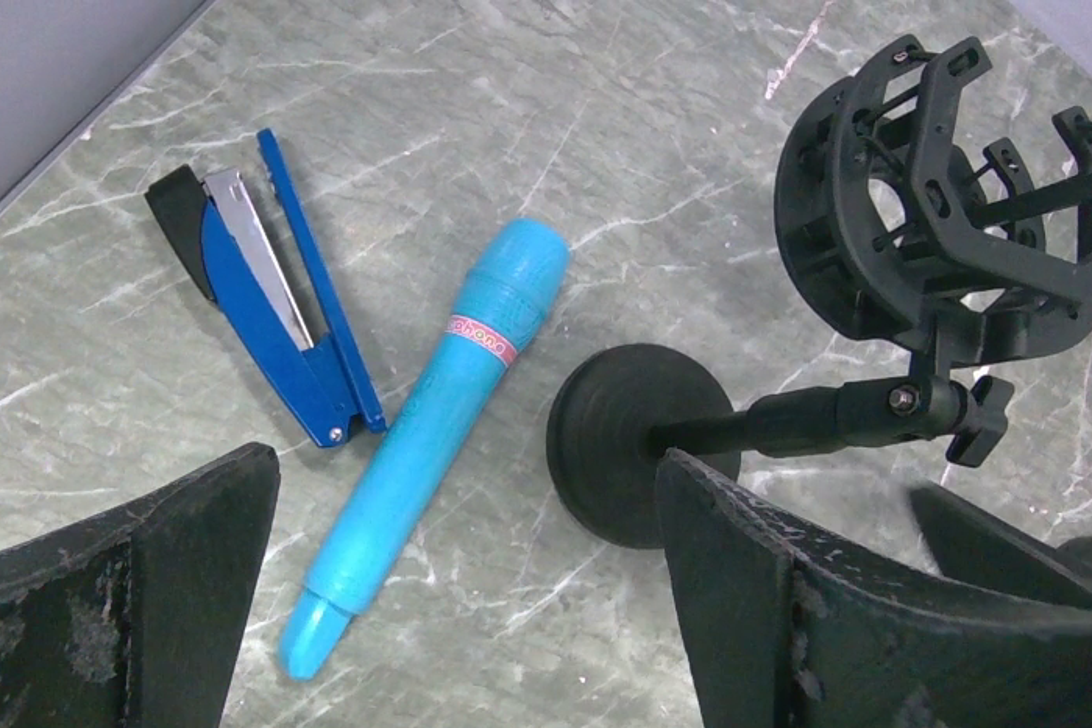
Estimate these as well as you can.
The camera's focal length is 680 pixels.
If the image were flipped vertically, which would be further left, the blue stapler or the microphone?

the blue stapler

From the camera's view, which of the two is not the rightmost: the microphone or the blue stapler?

the blue stapler

